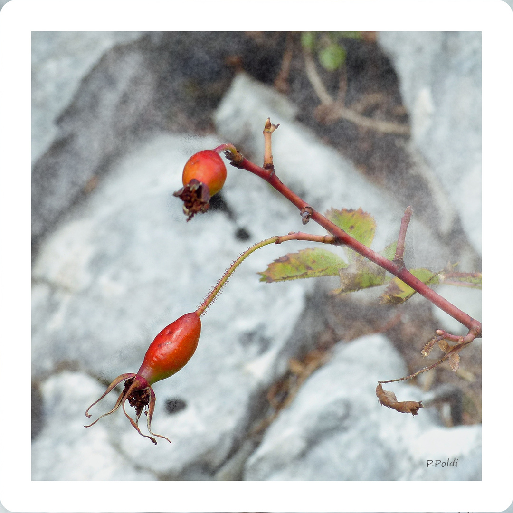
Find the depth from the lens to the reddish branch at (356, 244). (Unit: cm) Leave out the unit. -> 18.1
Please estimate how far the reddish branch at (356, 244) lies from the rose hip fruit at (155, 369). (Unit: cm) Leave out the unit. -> 6.3
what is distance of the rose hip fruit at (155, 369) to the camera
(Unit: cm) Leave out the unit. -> 16.2
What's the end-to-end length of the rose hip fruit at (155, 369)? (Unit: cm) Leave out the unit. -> 3.9
